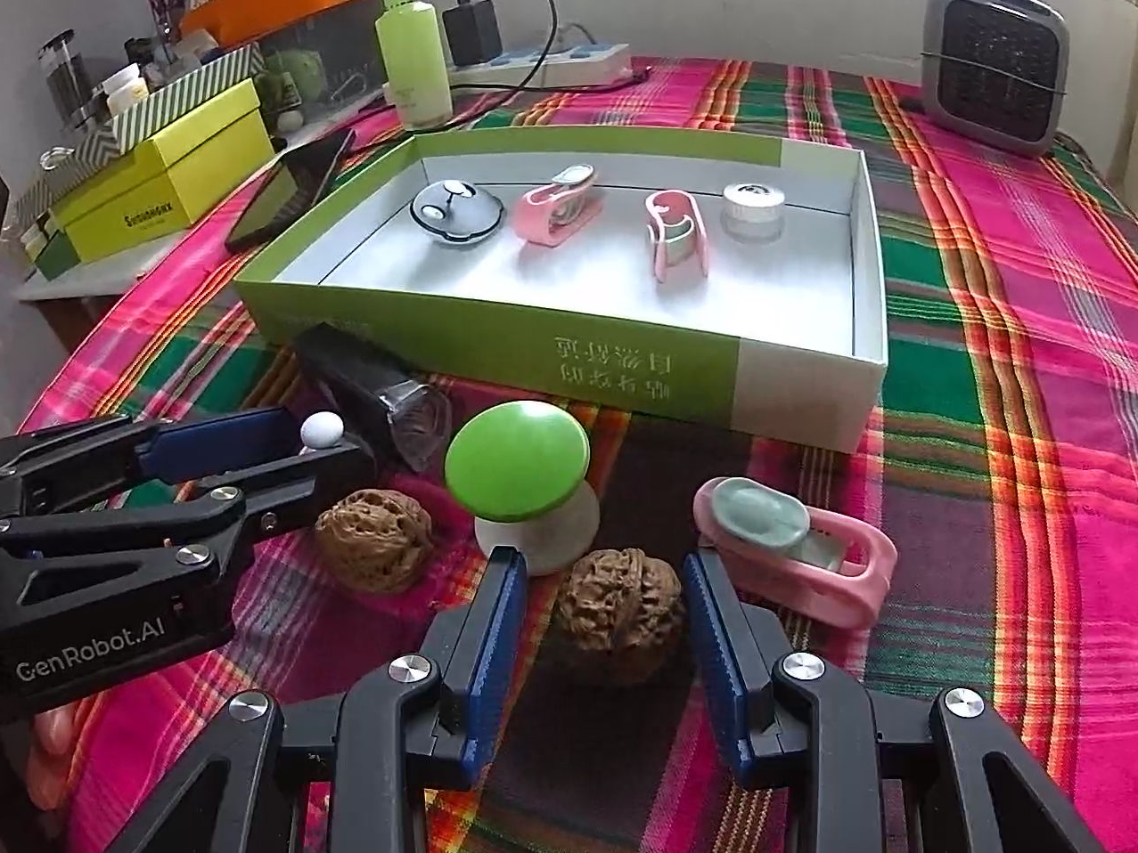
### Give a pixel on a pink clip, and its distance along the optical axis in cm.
column 791, row 548, 11 cm

